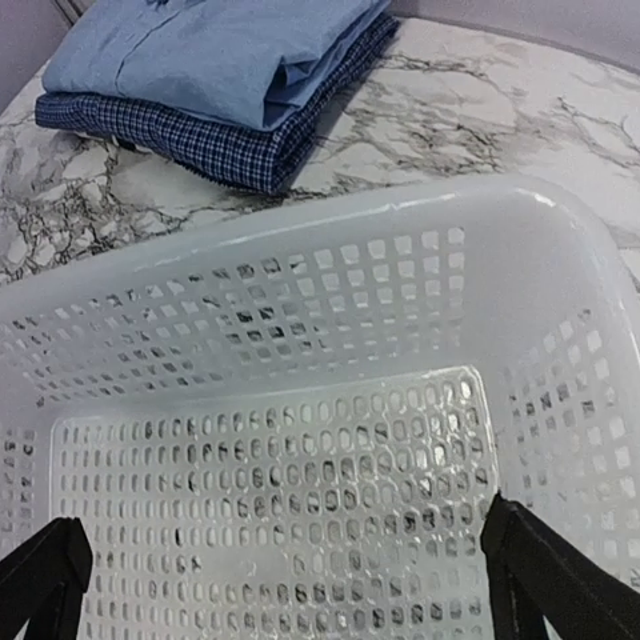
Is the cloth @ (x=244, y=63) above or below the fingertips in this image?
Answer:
above
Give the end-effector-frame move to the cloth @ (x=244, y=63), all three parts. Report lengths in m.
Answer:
0.017 m left, 0.115 m up and 0.219 m forward
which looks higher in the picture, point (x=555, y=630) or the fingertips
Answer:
the fingertips
